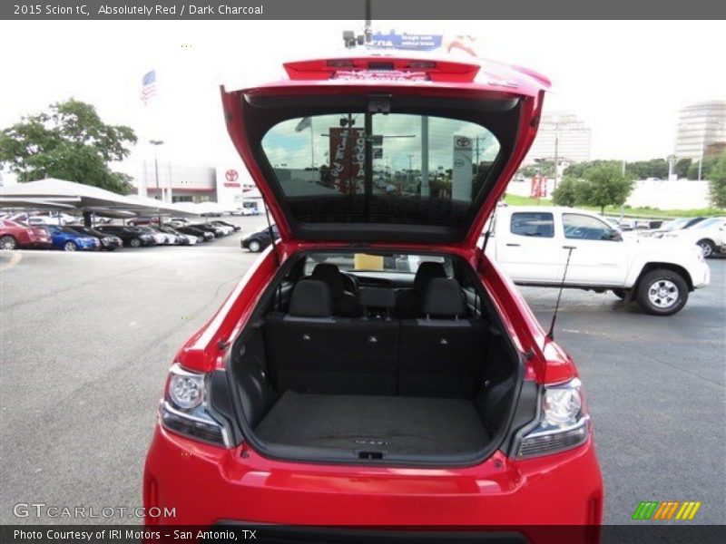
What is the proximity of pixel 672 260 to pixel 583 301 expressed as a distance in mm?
1844

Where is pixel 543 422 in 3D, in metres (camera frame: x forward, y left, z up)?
(1.95, -0.70, -0.58)

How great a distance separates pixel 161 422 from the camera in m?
2.03

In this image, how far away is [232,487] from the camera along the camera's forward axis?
1.79m

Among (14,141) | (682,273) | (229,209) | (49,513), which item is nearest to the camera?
(49,513)

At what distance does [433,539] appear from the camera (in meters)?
1.75

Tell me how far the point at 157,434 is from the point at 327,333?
118cm

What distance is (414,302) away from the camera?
3.57m

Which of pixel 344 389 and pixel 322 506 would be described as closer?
pixel 322 506

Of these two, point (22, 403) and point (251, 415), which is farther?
point (22, 403)

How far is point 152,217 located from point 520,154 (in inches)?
1957

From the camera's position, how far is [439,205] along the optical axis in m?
2.84

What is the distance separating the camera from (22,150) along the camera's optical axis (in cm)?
3138

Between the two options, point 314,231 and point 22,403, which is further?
point 22,403

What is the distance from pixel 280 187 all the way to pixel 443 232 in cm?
98

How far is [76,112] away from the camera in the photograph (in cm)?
3175

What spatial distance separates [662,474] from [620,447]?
1.26 ft

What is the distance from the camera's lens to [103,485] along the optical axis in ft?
9.66

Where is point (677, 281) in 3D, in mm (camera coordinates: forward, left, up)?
(8414, -5251, -159)

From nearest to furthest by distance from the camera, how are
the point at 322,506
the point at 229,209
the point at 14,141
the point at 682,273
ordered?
1. the point at 322,506
2. the point at 682,273
3. the point at 14,141
4. the point at 229,209

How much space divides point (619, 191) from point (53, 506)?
36.5 m

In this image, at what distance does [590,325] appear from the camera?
7.69 m

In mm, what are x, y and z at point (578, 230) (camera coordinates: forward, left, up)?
(8727, -3733, 715)
